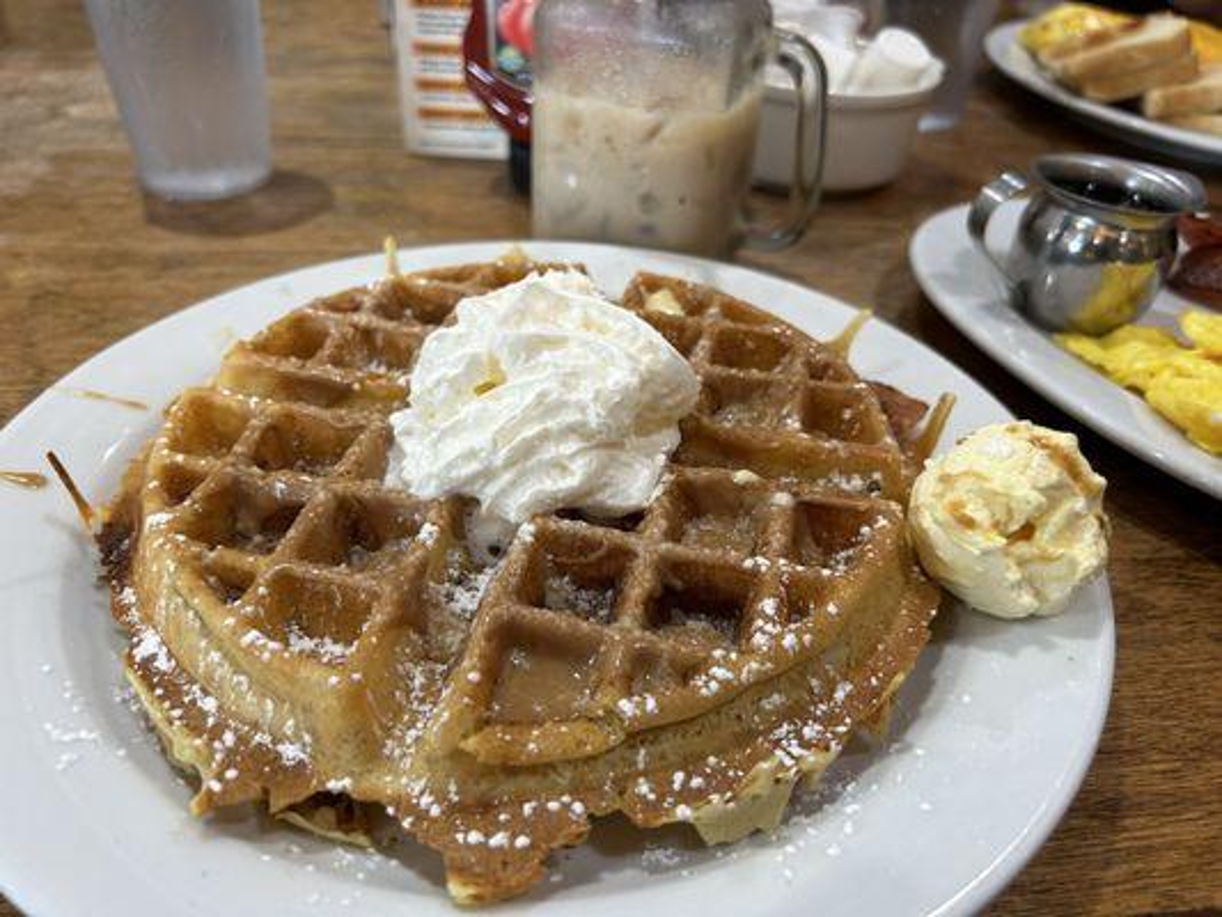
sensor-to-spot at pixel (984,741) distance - 0.368 m
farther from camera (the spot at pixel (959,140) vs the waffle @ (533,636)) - the spot at pixel (959,140)
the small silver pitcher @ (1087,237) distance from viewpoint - 0.505 m
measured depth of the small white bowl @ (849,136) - 0.626 m
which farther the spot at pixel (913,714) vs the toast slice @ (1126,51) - the toast slice @ (1126,51)
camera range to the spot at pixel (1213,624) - 0.434 m
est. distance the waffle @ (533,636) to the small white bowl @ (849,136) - 0.336 m
